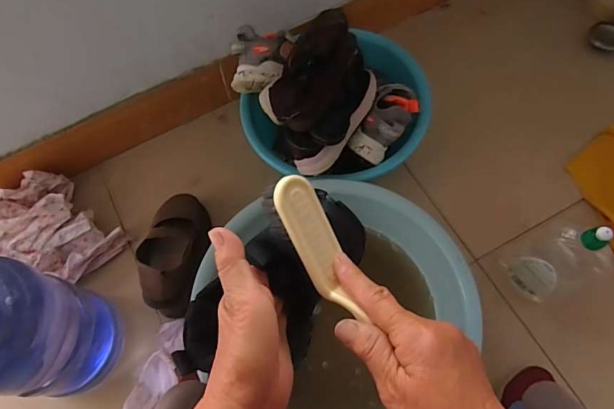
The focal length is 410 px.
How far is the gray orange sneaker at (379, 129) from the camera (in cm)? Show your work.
Edge pixels: (407, 87), (357, 155)
True size across the view ≈ 15.4 cm
Size in pixels = √((407 − 357)² + (155 − 87)²) = 84 px
Depth = focal length × true size ÷ size in pixels = 410 × 15.4 ÷ 84 = 75.2 cm
